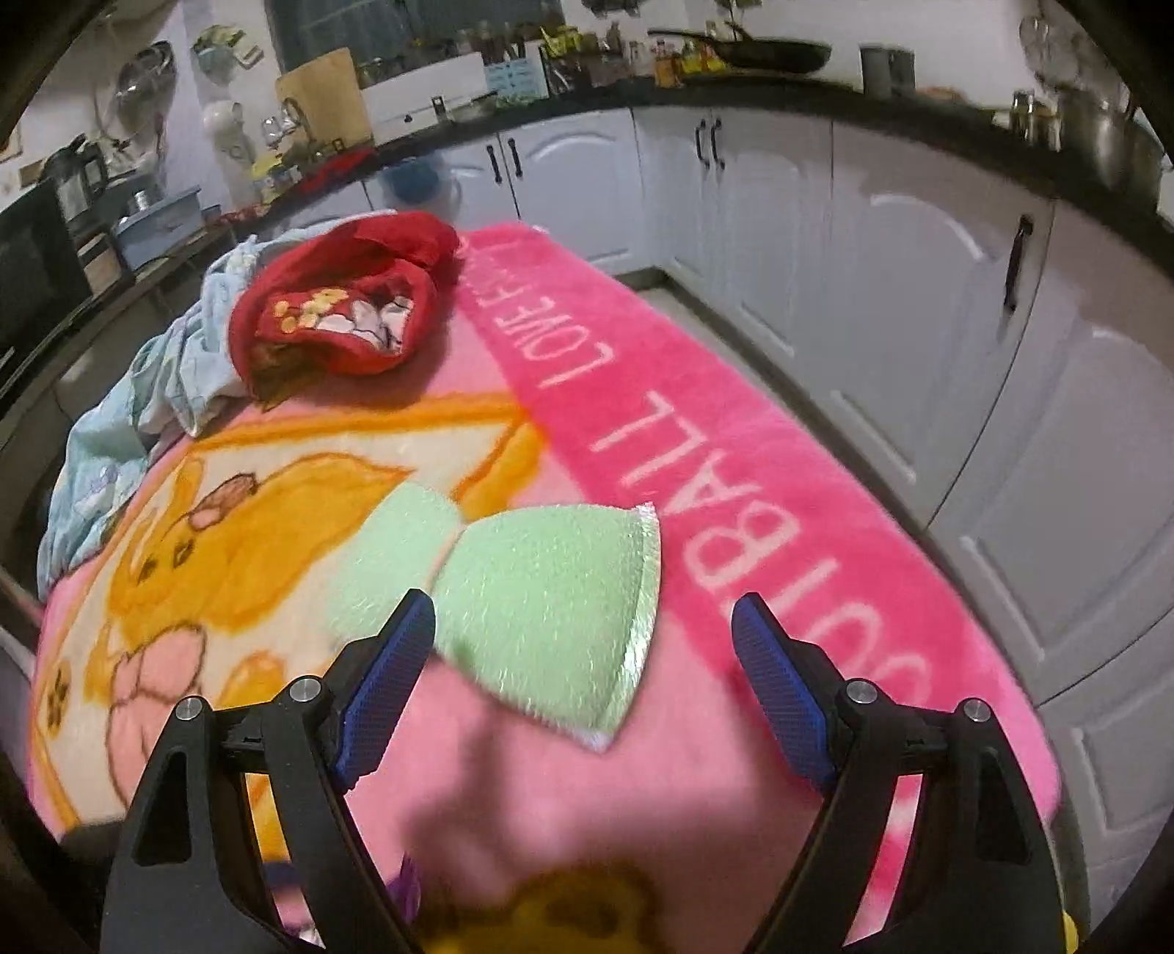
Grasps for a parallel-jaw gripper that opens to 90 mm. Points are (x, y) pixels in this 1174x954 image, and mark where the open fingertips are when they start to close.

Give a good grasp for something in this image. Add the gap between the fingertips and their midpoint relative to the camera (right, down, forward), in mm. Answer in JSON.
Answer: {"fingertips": [[425, 651], [495, 506]], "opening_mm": 72, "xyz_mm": [-51, 38, 179]}

